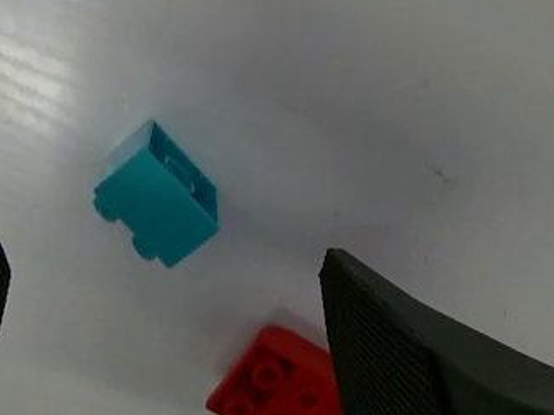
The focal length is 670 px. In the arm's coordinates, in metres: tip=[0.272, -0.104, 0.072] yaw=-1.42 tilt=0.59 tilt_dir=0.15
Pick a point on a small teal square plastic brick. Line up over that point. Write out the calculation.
Small teal square plastic brick: at (153, 190)
Spot straight below the gripper: (166, 208)
Offset right in the image ≈ -0.003 m
Offset up in the image ≈ 0.005 m
Image right, in the arm's axes = (cos(yaw), sin(yaw)) = (cos(-1.42), sin(-1.42)) = (0.150, -0.989)
Image up, in the arm's axes = (-sin(yaw), cos(yaw)) = (0.989, 0.150)
Move = offset right × image right + offset up × image up = -0.003 × (0.150, -0.989) + 0.005 × (0.989, 0.150) = (0.004, 0.004) m
Goal = tip + move = (0.272, -0.104) + (0.004, 0.004) = (0.276, -0.100) m
Length of the move = √(0.004² + 0.004²) = 0.006 m
Lined up to begin with (within 0.02 m)? 0.006 < 0.02, so yes
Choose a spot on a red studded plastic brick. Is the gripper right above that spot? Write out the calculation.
Red studded plastic brick: at (279, 391)
Spot straight below the gripper: (166, 208)
Offset right in the image ≈ 0.035 m
Offset up in the image ≈ -0.067 m
Image right, in the arm's axes = (cos(yaw), sin(yaw)) = (cos(-1.42), sin(-1.42)) = (0.150, -0.989)
Image up, in the arm's axes = (-sin(yaw), cos(yaw)) = (0.989, 0.150)
Move = offset right × image right + offset up × image up = 0.035 × (0.150, -0.989) + (-0.067) × (0.989, 0.150) = (-0.061, -0.045) m
Goal = tip + move = (0.272, -0.104) + (-0.061, -0.045) = (0.211, -0.149) m
Length of the move = √((-0.061)² + (-0.045)²) = 0.076 m
Lined up (within 0.02 m)? 0.076 ≥ 0.02, so no
